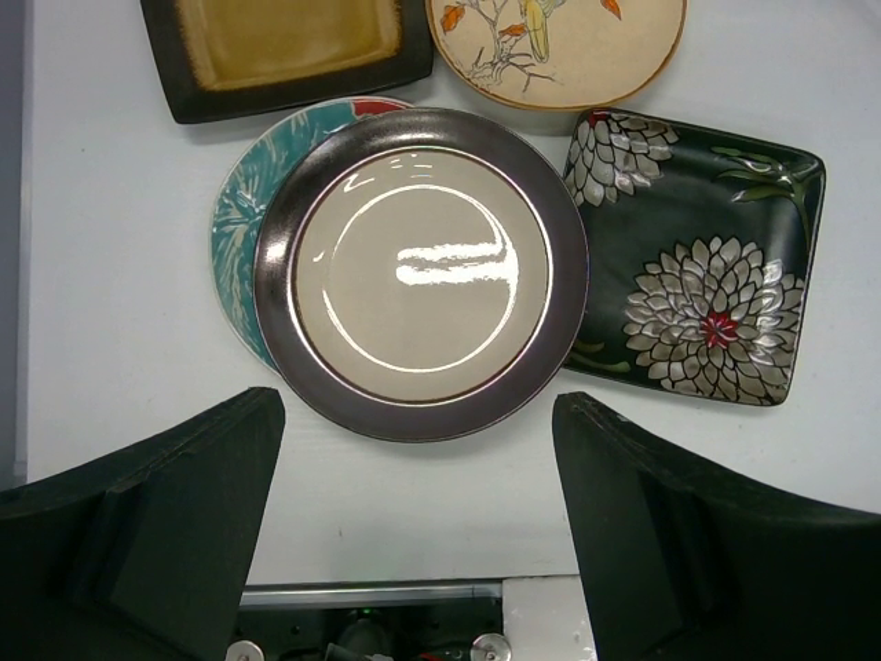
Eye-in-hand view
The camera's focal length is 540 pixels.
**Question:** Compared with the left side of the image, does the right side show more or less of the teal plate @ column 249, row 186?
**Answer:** Less

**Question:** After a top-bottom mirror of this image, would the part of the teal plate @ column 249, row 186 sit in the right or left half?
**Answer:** Left

